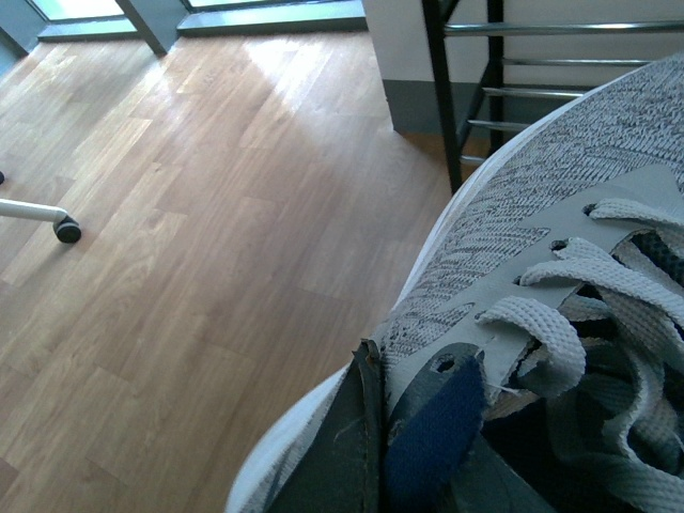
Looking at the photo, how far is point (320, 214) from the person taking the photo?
806mm

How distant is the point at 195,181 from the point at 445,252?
0.958 m

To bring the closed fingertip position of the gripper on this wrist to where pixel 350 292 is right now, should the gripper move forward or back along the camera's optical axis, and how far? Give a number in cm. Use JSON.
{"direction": "forward", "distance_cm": 59.1}

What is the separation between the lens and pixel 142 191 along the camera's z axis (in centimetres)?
102.4

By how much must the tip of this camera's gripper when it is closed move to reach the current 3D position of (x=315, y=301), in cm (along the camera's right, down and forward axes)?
(-5.1, 4.3, 60.1)

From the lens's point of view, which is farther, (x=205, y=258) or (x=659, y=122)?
(x=205, y=258)

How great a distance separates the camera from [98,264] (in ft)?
3.064

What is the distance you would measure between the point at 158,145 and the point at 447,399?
1.200 m

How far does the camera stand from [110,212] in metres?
1.022

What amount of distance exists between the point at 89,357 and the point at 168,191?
1.315 ft

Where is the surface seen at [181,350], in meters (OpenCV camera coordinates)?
(-0.278, 0.151, 0.737)

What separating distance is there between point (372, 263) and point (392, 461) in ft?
2.117

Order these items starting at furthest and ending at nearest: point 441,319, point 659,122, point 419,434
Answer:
1. point 659,122
2. point 441,319
3. point 419,434

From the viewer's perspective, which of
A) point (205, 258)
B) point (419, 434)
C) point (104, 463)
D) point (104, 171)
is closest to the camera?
point (419, 434)

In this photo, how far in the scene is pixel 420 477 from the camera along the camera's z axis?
0.063 meters

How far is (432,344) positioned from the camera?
0.086 metres

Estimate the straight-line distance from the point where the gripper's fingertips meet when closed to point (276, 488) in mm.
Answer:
65

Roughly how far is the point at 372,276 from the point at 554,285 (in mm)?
608

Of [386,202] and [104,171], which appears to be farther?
[104,171]

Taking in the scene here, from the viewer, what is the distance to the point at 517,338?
0.081m

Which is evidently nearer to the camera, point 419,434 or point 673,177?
point 419,434

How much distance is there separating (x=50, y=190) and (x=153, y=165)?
337 mm

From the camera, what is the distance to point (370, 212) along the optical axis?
770mm

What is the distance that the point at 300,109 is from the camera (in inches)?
39.61

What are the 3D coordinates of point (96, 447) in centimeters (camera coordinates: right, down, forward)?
(-40.1, 30.2, 69.2)

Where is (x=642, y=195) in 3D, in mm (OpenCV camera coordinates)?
(72, -16, 101)

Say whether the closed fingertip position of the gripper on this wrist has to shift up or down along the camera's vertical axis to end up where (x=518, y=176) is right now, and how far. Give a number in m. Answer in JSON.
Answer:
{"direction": "up", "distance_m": 0.047}
